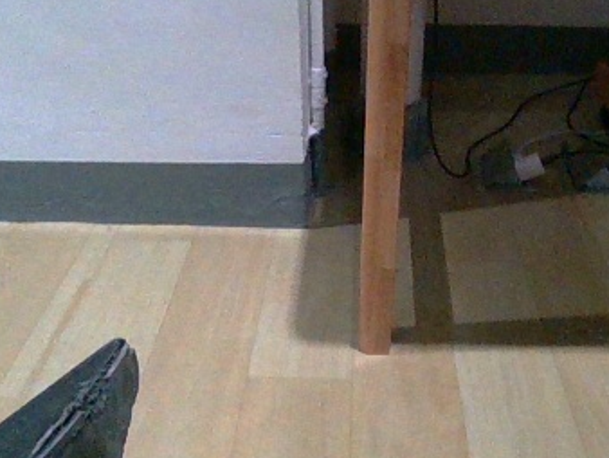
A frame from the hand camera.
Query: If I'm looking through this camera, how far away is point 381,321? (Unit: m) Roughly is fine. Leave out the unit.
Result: 0.84
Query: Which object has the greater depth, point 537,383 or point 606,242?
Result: point 606,242
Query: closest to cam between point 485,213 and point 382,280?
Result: point 382,280
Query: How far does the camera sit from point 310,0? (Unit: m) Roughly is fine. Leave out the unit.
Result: 0.91
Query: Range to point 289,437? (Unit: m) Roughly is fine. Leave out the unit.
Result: 0.77
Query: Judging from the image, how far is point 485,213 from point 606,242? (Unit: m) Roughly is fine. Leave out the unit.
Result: 0.19
